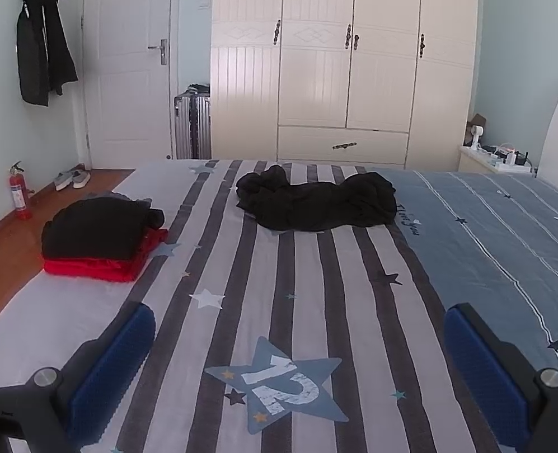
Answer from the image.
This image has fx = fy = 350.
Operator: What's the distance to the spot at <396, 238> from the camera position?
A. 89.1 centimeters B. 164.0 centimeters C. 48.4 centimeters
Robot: A
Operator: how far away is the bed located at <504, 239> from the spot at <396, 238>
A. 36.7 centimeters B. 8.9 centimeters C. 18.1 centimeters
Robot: A
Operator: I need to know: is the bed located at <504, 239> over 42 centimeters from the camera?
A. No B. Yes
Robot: B
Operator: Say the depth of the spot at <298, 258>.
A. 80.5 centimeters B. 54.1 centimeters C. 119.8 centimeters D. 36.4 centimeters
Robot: A
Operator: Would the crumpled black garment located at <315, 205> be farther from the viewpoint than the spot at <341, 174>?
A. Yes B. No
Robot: B
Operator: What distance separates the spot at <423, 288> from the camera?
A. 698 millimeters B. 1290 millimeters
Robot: A
